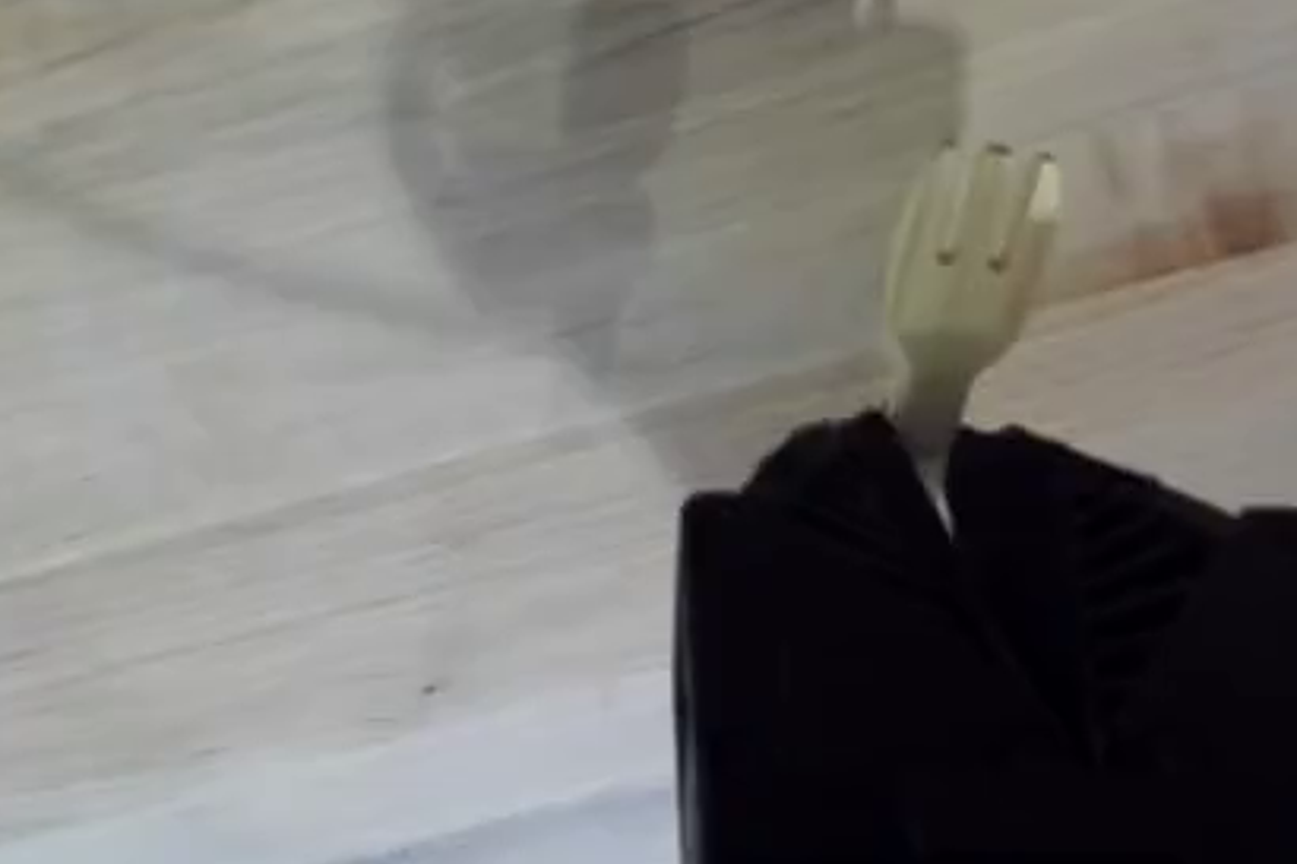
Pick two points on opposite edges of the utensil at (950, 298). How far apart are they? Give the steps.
Actual span ≈ 2.5 cm
Endpoints: (882, 278), (1025, 321)
Span in the image = √((1025 - 882)² + (321 - 278)²) = 149 px
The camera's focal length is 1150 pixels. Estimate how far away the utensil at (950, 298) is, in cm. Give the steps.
Distance from the camera = focal length × actual span / span in the image = 1150 × 2.5 / 149 = 19.3 cm
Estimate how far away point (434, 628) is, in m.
0.32
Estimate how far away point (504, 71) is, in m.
0.25
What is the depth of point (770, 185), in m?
0.27
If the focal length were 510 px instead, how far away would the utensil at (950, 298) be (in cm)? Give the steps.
Distance from the camera = focal length × actual span / span in the image = 510 × 2.5 / 149 = 8.6 cm
